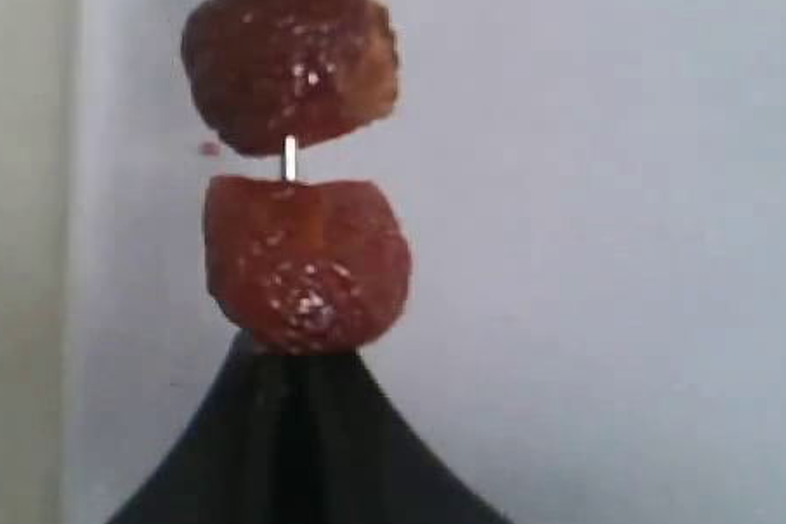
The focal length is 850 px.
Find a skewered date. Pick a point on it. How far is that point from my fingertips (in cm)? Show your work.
Where the fingertips would meet: pixel (289, 395), depth ≈ 12.0 cm
Skewered date: pixel (309, 262), depth ≈ 10.0 cm
Ahead = object depth - fingertip depth = 10.0 - 12.0 = -2.0 cm
Right of the fingertips ≈ 0.2 cm
Down from the fingertips ≈ -2.1 cm
Distance = √(ahead² + right² + down²) = √((-2.0)² + 0.2² + (-2.1)²) = 2.9 cm
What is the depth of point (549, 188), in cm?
13.4
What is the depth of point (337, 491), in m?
0.08
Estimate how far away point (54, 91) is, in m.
0.21
